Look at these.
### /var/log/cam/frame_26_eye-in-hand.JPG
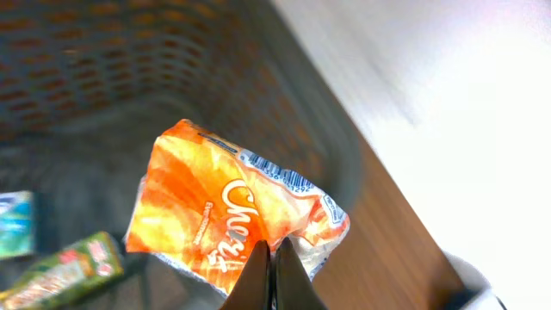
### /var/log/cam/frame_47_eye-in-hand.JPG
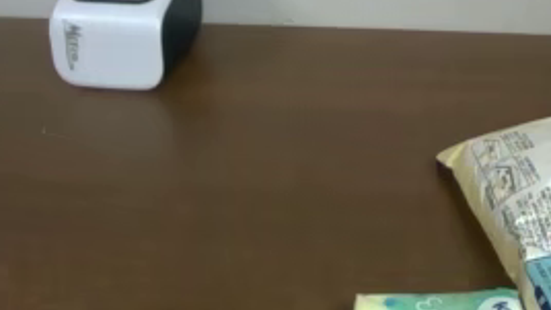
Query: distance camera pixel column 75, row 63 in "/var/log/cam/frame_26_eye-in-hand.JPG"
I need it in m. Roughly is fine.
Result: 0.33 metres
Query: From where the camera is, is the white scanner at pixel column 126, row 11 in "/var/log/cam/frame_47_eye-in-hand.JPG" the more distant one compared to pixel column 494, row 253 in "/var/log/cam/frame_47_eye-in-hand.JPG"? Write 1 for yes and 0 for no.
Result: 1
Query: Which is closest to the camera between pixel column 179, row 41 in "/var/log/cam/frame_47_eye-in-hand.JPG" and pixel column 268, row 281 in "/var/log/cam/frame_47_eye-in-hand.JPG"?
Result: pixel column 268, row 281 in "/var/log/cam/frame_47_eye-in-hand.JPG"
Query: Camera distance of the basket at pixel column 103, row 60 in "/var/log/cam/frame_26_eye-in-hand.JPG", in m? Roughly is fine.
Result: 0.34 metres
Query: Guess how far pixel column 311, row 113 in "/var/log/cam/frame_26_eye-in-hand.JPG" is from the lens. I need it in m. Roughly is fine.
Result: 0.61 metres
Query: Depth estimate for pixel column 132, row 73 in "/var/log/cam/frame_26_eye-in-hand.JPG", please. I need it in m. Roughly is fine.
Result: 0.39 metres
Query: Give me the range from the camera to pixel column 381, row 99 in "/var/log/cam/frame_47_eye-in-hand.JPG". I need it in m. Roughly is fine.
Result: 0.51 metres
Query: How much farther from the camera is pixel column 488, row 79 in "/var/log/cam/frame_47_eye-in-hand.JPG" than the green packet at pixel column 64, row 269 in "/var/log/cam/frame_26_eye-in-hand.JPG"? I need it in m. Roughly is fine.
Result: 0.22 metres
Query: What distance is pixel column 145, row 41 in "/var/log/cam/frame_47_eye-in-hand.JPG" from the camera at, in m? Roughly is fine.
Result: 0.52 metres
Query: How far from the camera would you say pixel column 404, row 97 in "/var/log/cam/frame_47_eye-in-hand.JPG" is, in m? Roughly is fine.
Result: 0.51 metres
